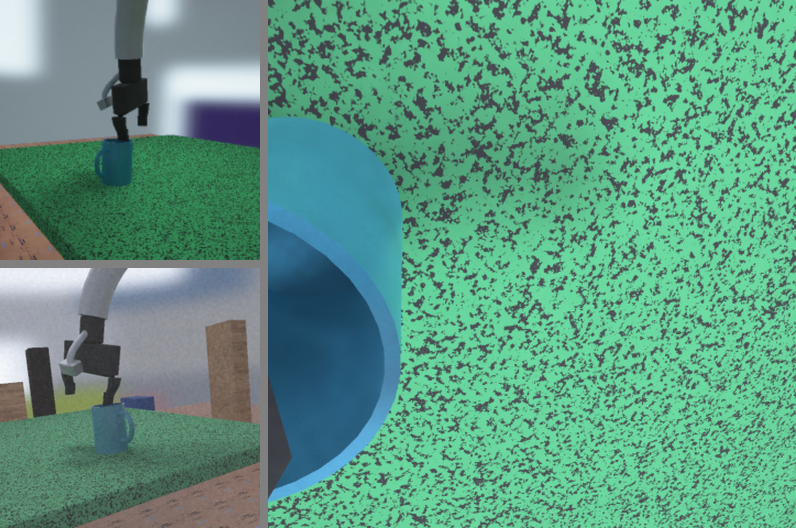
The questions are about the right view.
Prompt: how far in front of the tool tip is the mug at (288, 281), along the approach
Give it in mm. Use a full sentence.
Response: Moving straight along its axis, the tool tip reaches the level of the mug at (288, 281) after 82mm.

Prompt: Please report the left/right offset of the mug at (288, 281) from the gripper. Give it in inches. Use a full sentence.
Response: I need to move sideways to line up with the mug at (288, 281), and the move is 3.7in to the left.

